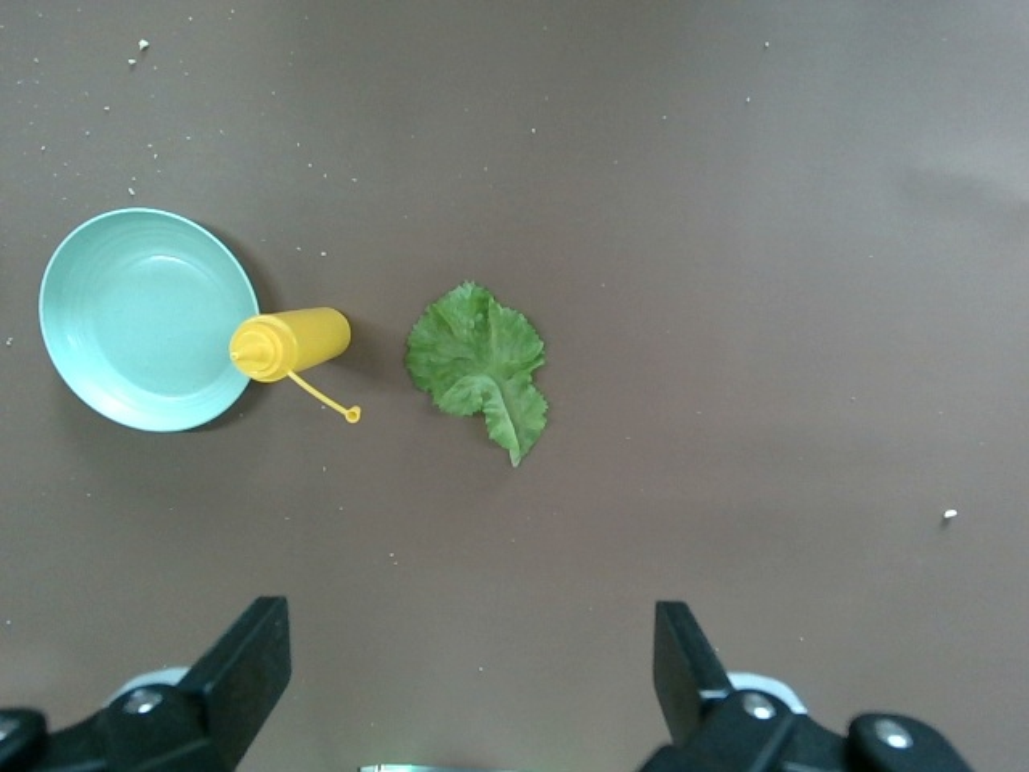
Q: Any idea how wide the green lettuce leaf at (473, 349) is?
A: Roughly 14.2 cm.
